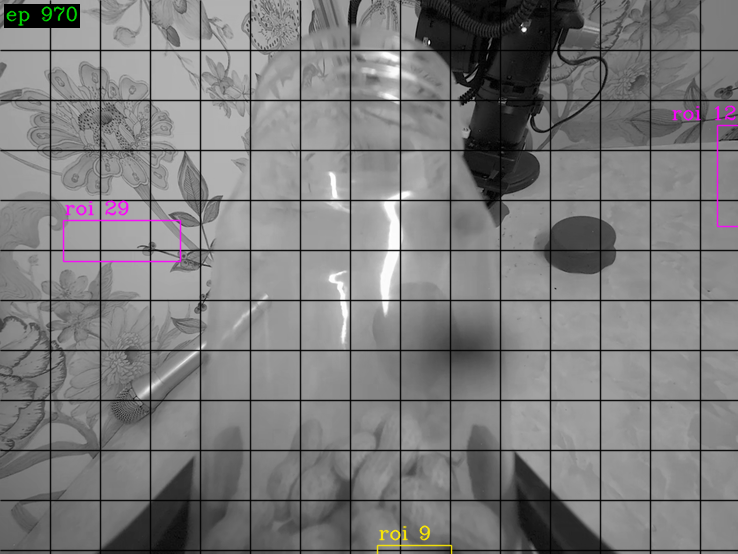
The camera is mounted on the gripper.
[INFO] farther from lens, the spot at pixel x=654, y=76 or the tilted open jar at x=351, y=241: the spot at pixel x=654, y=76
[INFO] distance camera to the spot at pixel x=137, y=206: 15.8 in
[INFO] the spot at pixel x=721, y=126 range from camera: 19.8 in
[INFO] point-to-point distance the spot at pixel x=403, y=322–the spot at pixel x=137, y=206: 18.7 in
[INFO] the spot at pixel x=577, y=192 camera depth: 18.8 in
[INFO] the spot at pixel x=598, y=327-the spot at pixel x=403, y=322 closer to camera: the spot at pixel x=403, y=322
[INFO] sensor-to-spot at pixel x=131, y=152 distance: 15.3 in
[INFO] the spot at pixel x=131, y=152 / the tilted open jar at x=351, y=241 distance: 17.8 in
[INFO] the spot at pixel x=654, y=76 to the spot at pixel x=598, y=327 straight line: 17.3 in
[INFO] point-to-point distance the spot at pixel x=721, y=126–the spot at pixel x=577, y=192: 10.3 in
